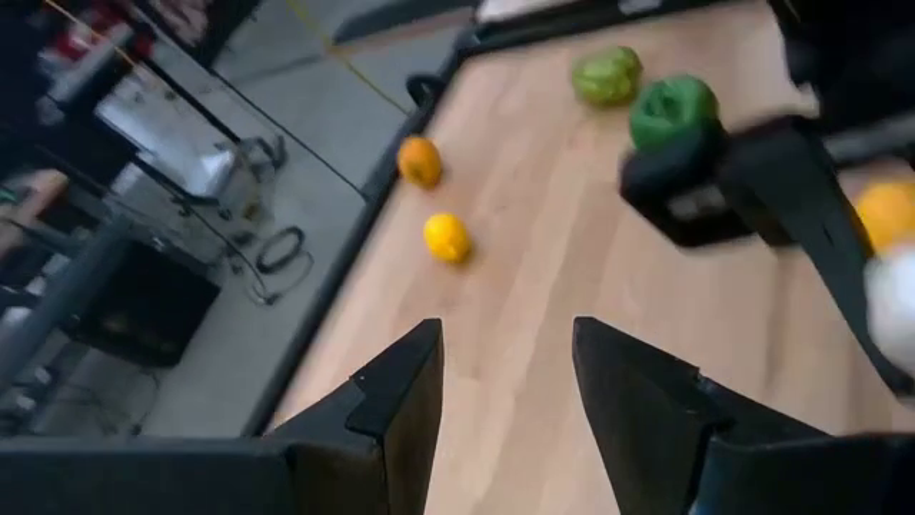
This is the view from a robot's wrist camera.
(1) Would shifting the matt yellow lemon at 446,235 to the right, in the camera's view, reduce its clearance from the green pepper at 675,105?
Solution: yes
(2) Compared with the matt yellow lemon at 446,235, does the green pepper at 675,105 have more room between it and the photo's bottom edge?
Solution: yes
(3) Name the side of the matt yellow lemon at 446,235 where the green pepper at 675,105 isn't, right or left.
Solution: left
